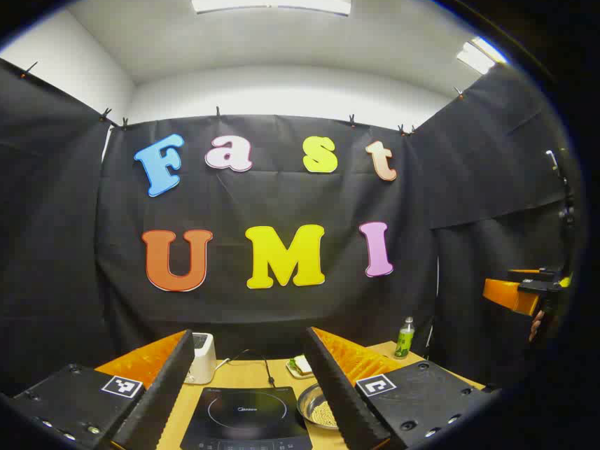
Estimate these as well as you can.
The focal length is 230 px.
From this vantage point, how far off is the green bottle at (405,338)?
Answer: Approximately 64.1 centimeters
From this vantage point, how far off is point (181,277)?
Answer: Approximately 78.5 centimeters
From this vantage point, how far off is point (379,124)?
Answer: Approximately 126.0 centimeters
